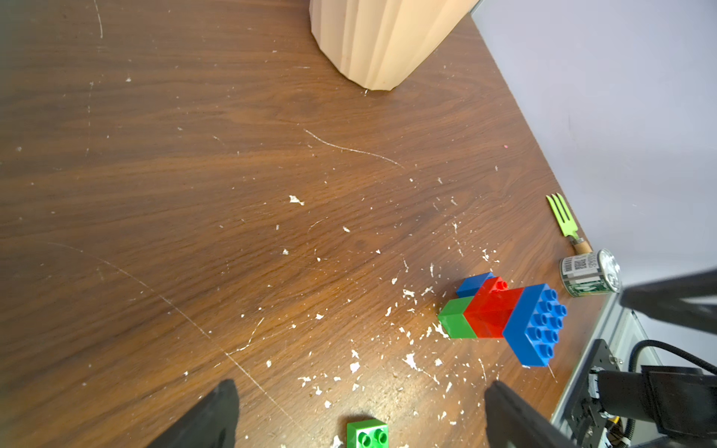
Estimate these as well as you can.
Seen from the camera, the tin can lies at a depth of 43.9cm.
The width of the tin can is 6.9cm.
